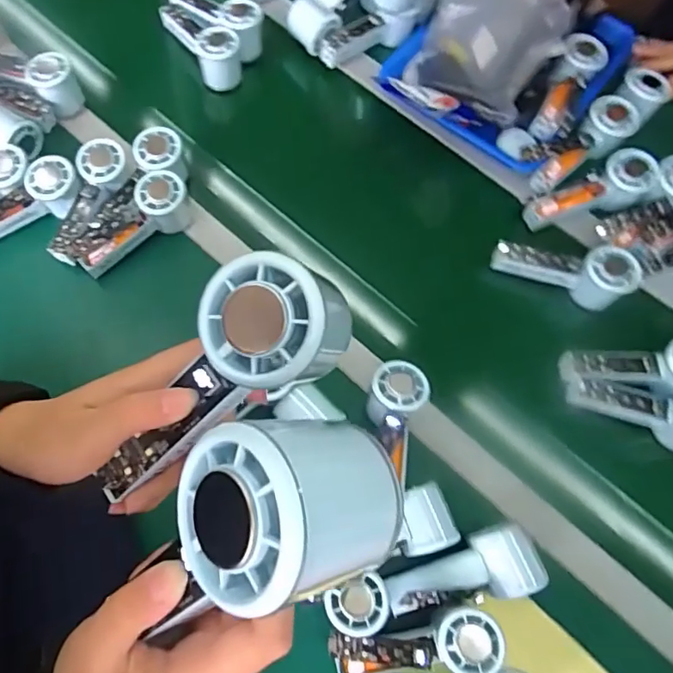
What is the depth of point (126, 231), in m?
0.62
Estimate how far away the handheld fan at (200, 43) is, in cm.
73.5
